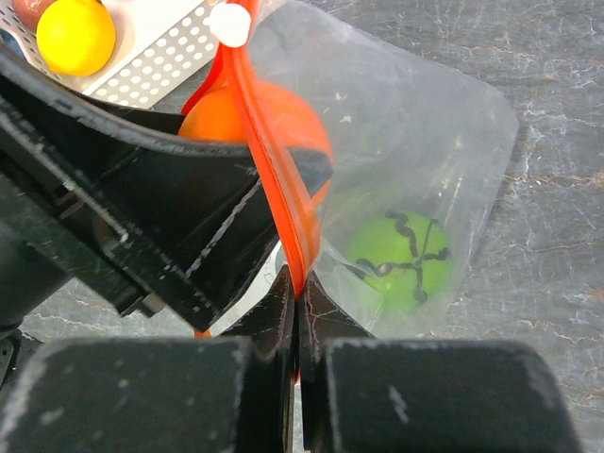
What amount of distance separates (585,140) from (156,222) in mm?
365

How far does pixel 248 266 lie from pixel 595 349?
33.1 cm

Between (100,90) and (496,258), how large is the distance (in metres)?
0.39

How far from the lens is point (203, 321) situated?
0.420 ft

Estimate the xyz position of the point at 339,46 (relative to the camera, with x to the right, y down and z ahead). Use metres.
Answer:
(0.037, -0.180, 0.365)

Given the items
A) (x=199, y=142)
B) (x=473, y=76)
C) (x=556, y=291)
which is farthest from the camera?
(x=473, y=76)

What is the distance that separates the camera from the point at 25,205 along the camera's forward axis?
0.339 ft

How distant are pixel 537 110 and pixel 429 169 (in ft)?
0.35

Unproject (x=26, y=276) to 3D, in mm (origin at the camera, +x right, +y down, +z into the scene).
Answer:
(-92, 16, 123)

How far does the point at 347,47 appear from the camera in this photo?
14.32 inches

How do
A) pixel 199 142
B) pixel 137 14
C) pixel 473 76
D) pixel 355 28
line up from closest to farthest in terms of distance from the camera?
1. pixel 199 142
2. pixel 473 76
3. pixel 355 28
4. pixel 137 14

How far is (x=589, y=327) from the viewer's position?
0.31 metres

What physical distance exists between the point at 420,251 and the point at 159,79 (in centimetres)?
30.9

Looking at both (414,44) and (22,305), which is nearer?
(22,305)

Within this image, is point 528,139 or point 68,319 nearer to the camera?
point 528,139

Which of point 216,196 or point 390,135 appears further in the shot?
point 390,135

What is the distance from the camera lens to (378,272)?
13.48 inches

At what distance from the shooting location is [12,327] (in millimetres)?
136

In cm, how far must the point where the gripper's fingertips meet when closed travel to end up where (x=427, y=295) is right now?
22.3

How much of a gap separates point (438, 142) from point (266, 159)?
263 mm

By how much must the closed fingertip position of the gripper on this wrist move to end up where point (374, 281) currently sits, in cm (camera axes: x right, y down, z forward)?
(6.9, 3.3, 19.4)

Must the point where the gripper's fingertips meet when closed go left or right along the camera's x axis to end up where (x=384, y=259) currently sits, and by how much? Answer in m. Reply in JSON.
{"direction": "right", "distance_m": 0.078}

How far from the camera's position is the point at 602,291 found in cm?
31.1

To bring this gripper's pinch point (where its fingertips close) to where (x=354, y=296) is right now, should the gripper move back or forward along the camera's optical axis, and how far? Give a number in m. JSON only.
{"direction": "forward", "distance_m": 0.197}

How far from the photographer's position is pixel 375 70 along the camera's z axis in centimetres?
35.7

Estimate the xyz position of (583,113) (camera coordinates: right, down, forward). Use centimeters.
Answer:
(24.7, -10.0, 32.0)

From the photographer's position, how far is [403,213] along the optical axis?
0.34 meters
